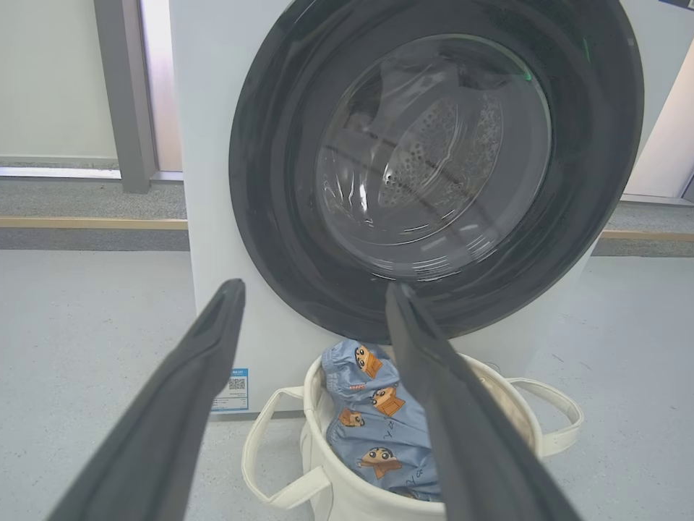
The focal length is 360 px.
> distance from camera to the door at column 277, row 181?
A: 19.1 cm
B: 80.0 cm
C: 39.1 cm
C
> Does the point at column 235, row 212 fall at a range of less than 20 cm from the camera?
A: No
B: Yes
A
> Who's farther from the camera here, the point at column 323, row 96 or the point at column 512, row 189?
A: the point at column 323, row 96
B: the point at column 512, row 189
B
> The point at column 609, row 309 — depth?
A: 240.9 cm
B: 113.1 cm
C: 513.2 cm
B
